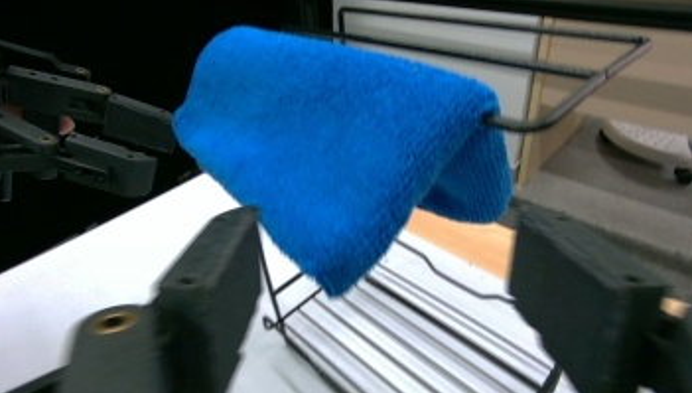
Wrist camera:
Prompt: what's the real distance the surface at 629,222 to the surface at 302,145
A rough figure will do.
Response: About 152 cm apart.

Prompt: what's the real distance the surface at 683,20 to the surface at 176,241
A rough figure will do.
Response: About 94 cm apart.

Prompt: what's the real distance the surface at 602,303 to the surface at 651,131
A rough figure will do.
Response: About 189 cm apart.

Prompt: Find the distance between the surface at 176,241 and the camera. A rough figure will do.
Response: It's 52 cm away.

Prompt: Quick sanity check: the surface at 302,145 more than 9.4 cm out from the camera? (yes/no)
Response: yes

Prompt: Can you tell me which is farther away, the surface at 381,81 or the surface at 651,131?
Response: My answer is the surface at 651,131.

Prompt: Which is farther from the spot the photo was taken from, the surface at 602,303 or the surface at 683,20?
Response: That would be the surface at 683,20.

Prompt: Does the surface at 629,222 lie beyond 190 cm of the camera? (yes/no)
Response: no

